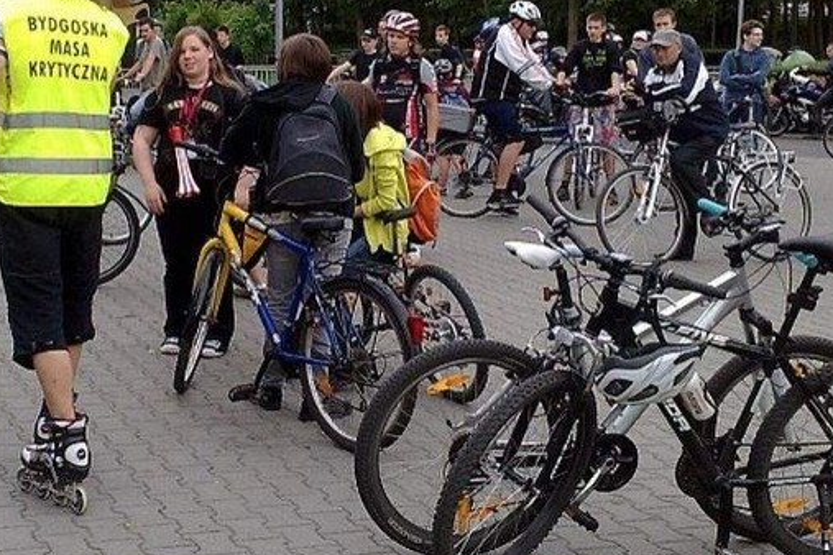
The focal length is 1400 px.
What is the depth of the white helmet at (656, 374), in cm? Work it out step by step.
Opposite edges: (596, 381), (699, 359)
Actual span ~ 31.1 cm
Span in pixels = sqrt((699 - 596)**2 + (381 - 359)**2) = 105 px
Depth = focal length * actual span / span in pixels = 1400 * 31.1 / 105 = 414.7 cm
